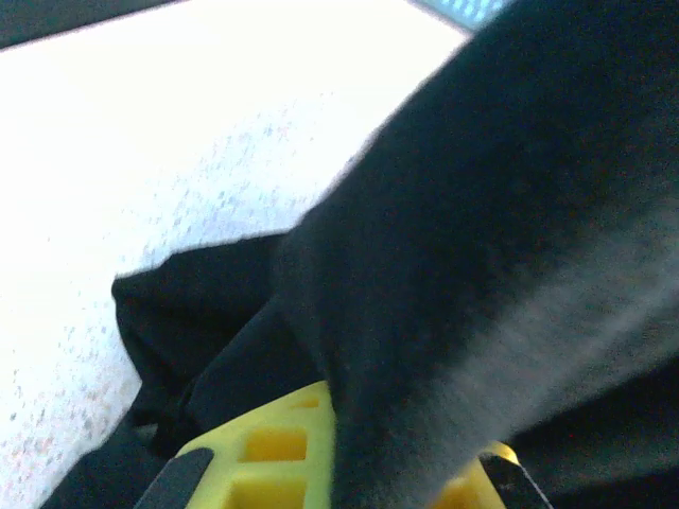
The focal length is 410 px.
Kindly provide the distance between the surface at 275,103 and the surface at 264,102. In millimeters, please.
10 mm.
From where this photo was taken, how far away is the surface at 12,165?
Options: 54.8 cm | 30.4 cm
30.4 cm
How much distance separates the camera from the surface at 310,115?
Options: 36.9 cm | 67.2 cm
36.9 cm
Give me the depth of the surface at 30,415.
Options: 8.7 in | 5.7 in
8.7 in
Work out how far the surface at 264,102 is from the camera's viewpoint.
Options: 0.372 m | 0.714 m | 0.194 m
0.372 m
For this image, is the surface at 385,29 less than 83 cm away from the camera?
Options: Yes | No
Yes
